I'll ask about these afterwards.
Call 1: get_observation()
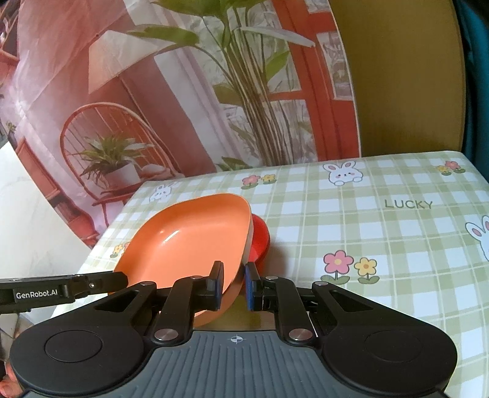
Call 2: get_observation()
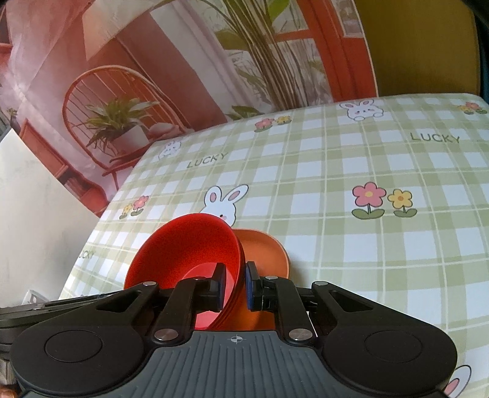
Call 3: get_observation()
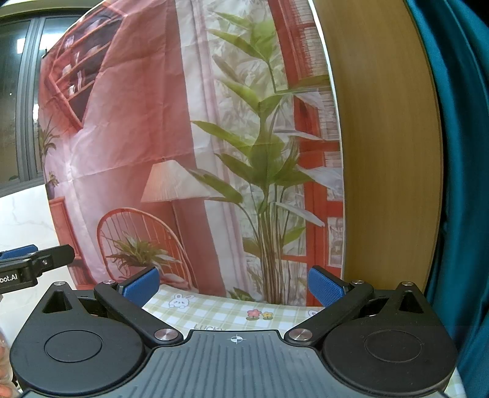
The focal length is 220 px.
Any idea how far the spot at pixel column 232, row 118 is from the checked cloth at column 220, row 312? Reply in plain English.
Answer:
55.9 centimetres
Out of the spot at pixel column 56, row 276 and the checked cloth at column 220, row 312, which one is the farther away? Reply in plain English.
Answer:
The spot at pixel column 56, row 276 is further.
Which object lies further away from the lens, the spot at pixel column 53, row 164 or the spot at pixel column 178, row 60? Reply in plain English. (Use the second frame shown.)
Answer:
The spot at pixel column 53, row 164.
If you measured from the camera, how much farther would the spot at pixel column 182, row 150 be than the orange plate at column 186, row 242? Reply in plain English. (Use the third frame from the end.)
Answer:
The spot at pixel column 182, row 150 sits 39.3 centimetres further back.
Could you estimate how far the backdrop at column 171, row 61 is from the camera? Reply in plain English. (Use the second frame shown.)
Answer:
Depth: 43.9 centimetres.
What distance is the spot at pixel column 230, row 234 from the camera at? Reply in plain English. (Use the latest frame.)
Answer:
68.6 centimetres from the camera.
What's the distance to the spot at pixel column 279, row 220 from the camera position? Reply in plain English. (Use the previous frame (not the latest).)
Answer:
Maybe 27.6 centimetres.
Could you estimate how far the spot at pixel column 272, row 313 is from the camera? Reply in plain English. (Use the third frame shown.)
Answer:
63.9 centimetres.
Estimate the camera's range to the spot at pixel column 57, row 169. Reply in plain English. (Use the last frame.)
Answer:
77.3 centimetres, roughly.
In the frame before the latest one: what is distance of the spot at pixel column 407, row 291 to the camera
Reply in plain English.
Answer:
It's roughly 15.7 centimetres from the lens.
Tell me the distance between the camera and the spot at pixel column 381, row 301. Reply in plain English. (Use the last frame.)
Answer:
I'd say 7.3 centimetres.
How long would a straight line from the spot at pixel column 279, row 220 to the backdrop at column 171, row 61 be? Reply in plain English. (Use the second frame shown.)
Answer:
roughly 45.0 centimetres
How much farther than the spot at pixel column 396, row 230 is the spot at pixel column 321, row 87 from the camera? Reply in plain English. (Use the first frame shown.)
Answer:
11.9 centimetres.
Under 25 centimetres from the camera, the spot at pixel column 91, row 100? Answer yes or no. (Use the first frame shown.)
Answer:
No
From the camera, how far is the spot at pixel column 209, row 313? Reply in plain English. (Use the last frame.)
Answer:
66.4 centimetres.
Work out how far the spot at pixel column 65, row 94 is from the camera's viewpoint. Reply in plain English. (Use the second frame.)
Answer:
49.4 centimetres.
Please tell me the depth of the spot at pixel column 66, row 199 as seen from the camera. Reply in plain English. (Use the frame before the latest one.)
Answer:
I'd say 96.7 centimetres.
